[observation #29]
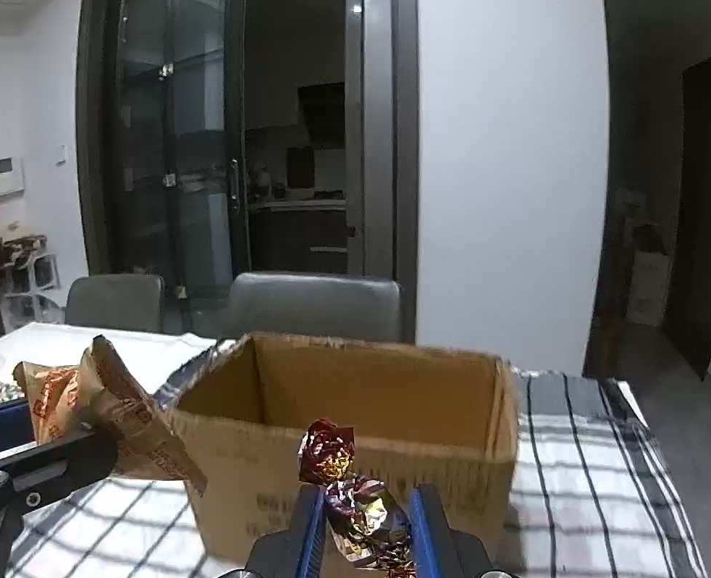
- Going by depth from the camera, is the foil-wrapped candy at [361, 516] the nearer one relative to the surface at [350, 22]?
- Yes.
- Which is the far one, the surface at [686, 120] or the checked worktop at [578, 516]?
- The surface at [686, 120].
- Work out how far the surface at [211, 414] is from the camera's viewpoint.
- ~0.33 m.
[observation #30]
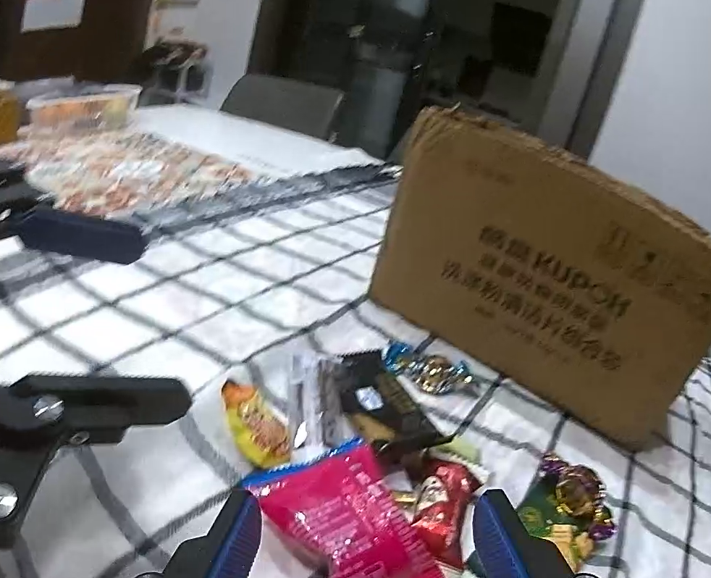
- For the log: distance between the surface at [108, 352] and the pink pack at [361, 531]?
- ~0.18 m.
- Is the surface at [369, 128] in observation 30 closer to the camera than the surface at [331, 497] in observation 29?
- No.
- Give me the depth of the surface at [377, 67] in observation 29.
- ~1.49 m.
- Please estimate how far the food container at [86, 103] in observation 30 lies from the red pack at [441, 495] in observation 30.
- ~0.94 m.
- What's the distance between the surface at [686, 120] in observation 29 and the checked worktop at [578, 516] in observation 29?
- ~3.43 m.
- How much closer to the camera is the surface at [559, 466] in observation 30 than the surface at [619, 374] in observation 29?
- 2.00 m.
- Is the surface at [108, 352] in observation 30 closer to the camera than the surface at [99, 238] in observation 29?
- Yes.
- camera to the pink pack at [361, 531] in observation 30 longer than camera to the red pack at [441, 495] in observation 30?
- No.
